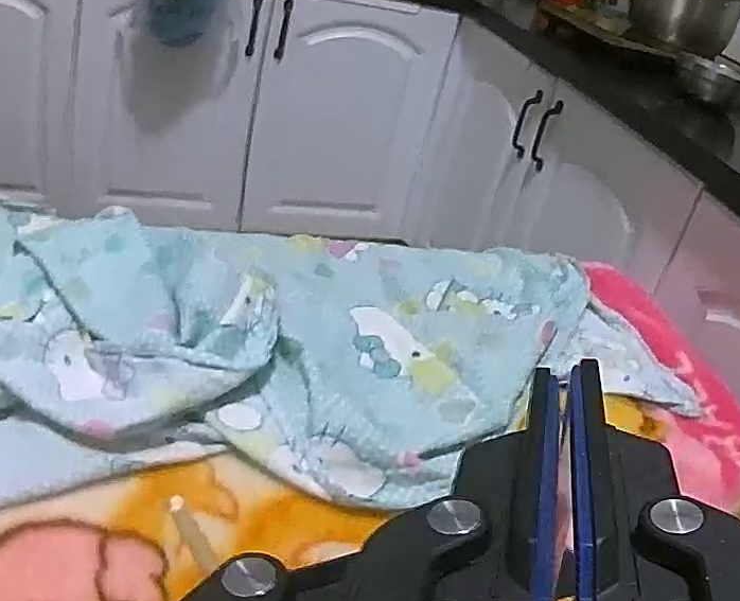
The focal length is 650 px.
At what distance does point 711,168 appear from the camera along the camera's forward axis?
64.2 cm

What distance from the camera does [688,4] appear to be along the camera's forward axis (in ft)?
3.22

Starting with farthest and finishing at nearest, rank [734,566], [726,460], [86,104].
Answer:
[86,104] > [726,460] > [734,566]

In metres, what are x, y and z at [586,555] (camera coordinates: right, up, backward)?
(0.025, -0.033, -0.075)

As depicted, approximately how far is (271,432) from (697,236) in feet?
1.78

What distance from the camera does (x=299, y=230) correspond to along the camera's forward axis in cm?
156.9

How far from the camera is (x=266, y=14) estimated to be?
1228mm

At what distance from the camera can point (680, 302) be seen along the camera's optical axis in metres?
0.72

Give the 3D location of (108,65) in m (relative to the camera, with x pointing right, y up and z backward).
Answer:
(-0.565, 0.451, -1.213)

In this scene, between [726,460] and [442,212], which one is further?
[442,212]

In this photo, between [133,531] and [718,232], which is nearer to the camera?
[133,531]

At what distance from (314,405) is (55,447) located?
17.9 cm

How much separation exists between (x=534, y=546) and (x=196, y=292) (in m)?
0.41

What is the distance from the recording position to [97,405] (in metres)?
0.40

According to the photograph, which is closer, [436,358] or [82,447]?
[82,447]

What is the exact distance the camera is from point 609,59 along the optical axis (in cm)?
94.8

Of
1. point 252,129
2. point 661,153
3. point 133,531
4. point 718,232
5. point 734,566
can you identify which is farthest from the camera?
point 252,129

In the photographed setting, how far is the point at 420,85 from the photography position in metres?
1.38

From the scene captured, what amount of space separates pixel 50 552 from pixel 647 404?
48.1cm

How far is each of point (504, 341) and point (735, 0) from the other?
874mm

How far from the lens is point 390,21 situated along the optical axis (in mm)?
1290

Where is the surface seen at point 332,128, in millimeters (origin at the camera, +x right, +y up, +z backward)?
(-92, 372, -1414)

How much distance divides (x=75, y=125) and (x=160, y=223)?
30.9 centimetres
